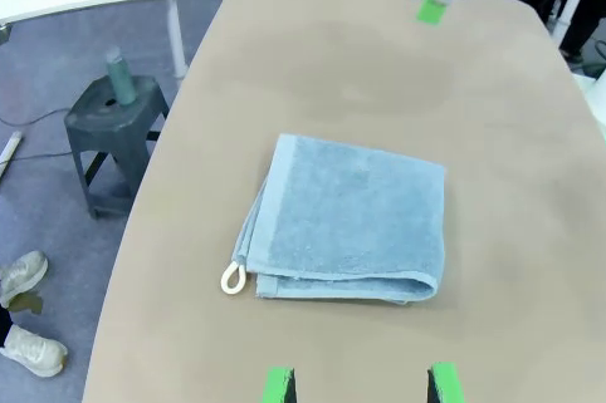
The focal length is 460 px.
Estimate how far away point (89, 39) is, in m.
2.02
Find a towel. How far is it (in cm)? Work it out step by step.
Pixel: (342, 224)
Edge pixels: (248, 214), (442, 223)
Apparent size = sqrt((442 - 248)^2 + (223 - 214)^2) = 194 px
Physical size ≈ 19.4 cm
Depth = focal length * physical size / apparent size = 460 * 19.4 / 194 = 46.0 cm
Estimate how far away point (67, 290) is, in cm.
129.9
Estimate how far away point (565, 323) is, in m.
0.42
